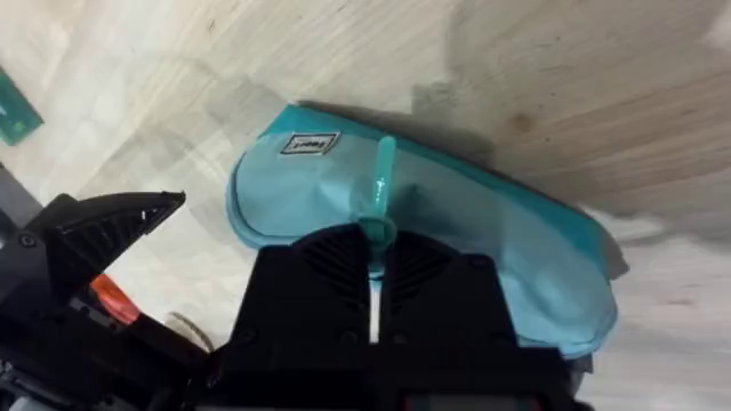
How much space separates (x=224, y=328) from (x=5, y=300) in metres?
0.426

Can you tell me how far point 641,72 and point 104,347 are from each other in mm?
309

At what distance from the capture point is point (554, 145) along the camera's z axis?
8.16 inches

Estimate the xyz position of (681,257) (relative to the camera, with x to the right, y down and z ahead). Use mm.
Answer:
(157, 29, 210)

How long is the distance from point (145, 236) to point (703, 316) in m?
0.570

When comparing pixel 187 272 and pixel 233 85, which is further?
pixel 187 272

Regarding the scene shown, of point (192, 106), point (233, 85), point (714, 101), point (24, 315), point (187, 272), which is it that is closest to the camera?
point (714, 101)

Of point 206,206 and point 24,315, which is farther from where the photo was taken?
point 206,206

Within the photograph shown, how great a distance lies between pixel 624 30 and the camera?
0.165 meters

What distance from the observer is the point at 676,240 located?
206mm

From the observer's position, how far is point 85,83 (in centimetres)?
38.8

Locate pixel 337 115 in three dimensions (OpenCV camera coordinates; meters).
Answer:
(-0.021, -0.053, 0.263)

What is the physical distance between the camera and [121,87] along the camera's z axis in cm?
36.3

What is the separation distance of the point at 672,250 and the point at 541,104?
101 mm

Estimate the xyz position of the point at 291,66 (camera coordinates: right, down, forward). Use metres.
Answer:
(-0.048, -0.082, 0.258)

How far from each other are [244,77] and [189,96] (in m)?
0.071

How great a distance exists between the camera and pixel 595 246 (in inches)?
8.40

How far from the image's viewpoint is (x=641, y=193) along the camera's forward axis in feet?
0.659

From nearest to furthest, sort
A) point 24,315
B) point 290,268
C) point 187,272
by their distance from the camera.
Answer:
point 290,268
point 24,315
point 187,272

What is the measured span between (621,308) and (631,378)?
67mm

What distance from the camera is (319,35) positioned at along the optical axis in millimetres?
235

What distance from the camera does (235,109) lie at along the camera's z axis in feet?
1.005

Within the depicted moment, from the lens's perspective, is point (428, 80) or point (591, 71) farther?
point (428, 80)
